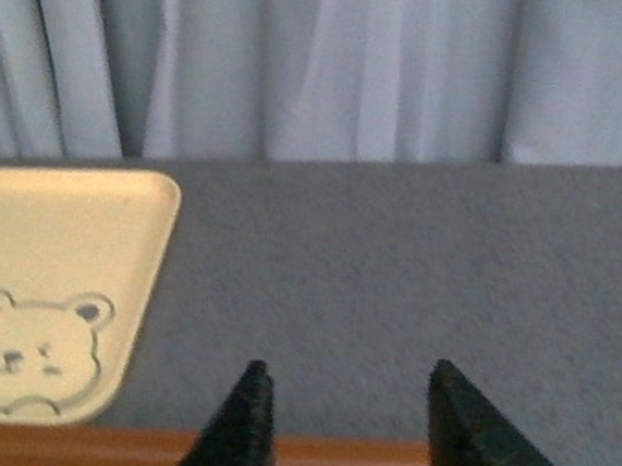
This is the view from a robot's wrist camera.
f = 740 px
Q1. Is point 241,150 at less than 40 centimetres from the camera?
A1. no

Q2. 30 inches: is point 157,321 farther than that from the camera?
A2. no

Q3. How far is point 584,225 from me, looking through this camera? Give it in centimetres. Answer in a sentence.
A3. The distance from the camera to point 584,225 is 51.0 centimetres.

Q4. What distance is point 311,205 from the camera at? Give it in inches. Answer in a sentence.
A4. Point 311,205 is at a depth of 21.1 inches.

